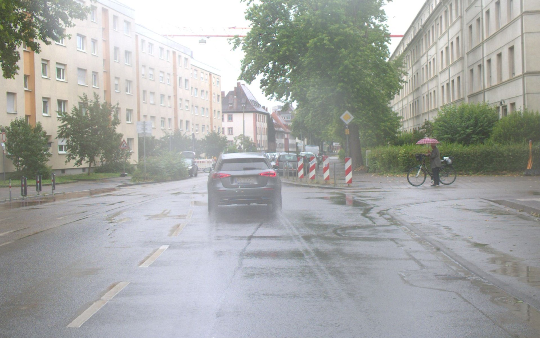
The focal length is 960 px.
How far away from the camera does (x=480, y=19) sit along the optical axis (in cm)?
6536

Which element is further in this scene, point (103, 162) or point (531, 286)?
point (103, 162)

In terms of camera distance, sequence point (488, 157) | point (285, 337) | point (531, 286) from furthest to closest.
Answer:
point (488, 157), point (531, 286), point (285, 337)

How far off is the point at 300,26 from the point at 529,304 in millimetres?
55523

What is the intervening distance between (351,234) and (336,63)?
2757cm

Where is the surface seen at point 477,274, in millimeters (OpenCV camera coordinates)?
(2735, 1415, 12583)

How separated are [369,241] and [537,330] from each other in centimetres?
2842

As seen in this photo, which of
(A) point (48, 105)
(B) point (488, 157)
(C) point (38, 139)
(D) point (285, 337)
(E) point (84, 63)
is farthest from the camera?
(E) point (84, 63)

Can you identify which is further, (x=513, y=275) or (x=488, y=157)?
(x=488, y=157)

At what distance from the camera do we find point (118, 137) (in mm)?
73021

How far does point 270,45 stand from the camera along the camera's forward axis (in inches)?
2554

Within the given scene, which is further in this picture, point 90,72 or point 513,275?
point 90,72

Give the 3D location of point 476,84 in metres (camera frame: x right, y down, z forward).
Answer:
(15.24, -5.86, 70.46)

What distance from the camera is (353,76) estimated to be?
62.2 metres

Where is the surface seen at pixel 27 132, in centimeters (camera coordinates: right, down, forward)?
(-1526, -209, 6114)

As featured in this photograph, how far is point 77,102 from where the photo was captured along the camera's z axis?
75.4 m

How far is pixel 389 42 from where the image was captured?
64567mm

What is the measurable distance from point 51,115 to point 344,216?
37827 millimetres

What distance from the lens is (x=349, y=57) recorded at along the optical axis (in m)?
62.6

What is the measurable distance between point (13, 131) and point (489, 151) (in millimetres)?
28492

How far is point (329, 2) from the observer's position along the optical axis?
200 feet

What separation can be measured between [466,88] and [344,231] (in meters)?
36.8

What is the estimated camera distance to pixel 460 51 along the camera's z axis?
254ft
